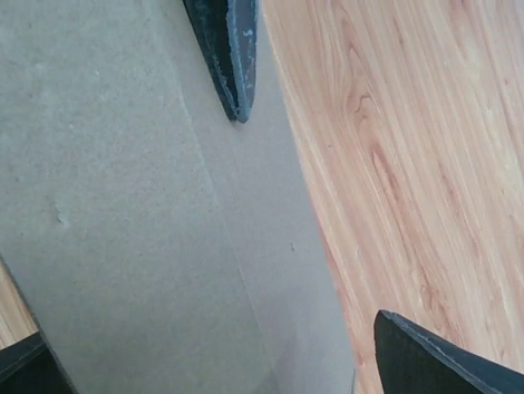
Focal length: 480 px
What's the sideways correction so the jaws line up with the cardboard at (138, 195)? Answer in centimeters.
Probably 1.1 centimeters left.
